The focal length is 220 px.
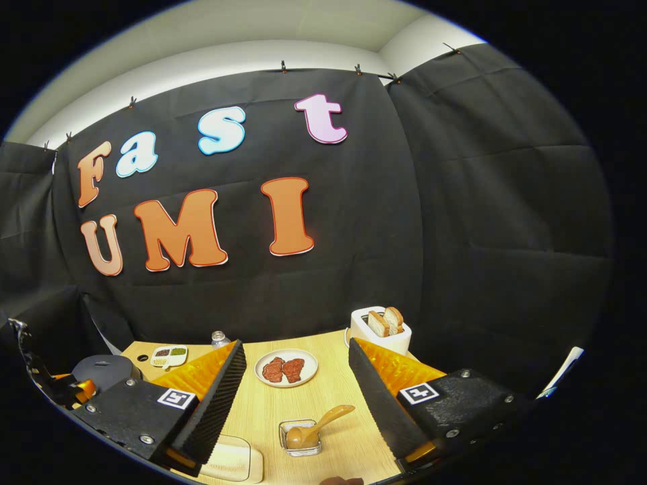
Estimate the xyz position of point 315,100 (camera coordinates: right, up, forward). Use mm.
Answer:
(-8, 653, 698)

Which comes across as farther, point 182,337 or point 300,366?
point 182,337

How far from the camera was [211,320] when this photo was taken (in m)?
0.73

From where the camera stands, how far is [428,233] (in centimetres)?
83.3

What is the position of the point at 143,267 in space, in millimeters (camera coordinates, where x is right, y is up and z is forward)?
(-717, -114, 636)

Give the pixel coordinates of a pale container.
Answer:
(232, 461)

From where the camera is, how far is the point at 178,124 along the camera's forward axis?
1.933ft

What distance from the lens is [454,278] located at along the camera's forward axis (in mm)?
725

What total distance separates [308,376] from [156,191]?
2.939 feet

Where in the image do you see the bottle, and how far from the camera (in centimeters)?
[220,337], 50.9 centimeters

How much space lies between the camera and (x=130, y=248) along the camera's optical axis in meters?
0.61

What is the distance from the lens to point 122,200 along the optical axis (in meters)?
0.57

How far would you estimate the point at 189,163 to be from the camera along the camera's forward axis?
0.63 meters

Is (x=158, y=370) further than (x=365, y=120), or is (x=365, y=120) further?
(x=365, y=120)

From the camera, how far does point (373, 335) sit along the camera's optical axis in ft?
1.62

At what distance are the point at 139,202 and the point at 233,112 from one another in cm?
54.8

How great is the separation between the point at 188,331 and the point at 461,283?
113.3 cm

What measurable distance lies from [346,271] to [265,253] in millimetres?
314
